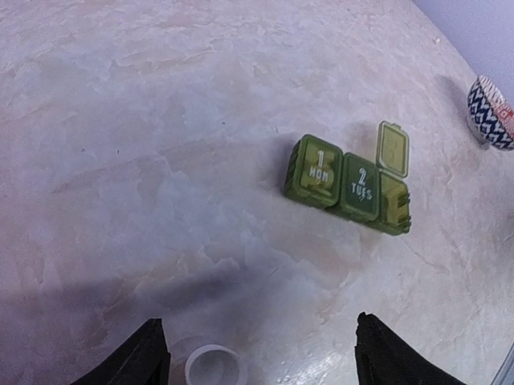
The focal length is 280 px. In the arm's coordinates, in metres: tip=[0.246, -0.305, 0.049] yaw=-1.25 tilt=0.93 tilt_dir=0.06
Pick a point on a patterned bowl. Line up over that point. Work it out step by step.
Patterned bowl: pixel (491, 115)
Spot straight below the gripper: (232, 328)
Error right in the picture ≈ 0.296 m
Error up in the picture ≈ 0.191 m
Picture right, in the arm's axes = (cos(yaw), sin(yaw)) = (cos(-1.25), sin(-1.25)) = (0.315, -0.949)
Picture up, in the arm's axes = (-sin(yaw), cos(yaw)) = (0.949, 0.315)
Move = error right × picture right + error up × picture up = 0.296 × (0.315, -0.949) + 0.191 × (0.949, 0.315) = (0.274, -0.221) m
New position = tip + move = (0.246, -0.305) + (0.274, -0.221) = (0.520, -0.526) m
Distance to move = √(0.274² + (-0.221)²) = 0.352 m
Lined up already (within 0.02 m)? 0.352 ≥ 0.02, so no
